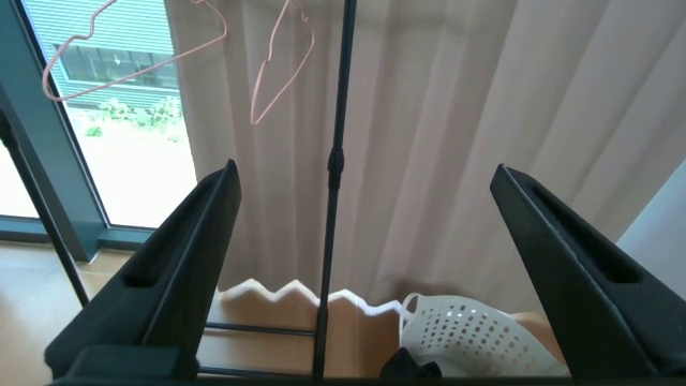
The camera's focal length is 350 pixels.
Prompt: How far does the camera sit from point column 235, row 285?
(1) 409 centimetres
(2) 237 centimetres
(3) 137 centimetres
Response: 3

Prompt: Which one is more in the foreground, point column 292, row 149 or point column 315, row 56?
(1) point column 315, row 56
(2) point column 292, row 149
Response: 1

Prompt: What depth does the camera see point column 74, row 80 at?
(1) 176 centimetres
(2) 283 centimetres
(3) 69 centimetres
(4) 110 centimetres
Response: 4

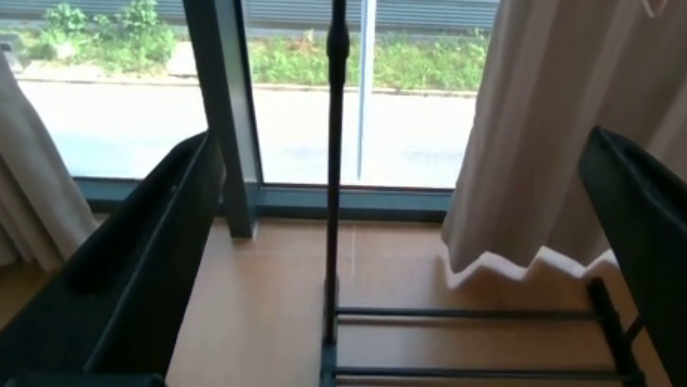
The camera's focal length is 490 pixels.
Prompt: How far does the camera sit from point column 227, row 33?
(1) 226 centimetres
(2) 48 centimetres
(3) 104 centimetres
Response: 3

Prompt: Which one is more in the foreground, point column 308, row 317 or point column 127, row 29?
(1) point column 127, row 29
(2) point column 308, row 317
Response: 1

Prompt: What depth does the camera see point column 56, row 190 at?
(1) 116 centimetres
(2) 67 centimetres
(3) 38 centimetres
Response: 1

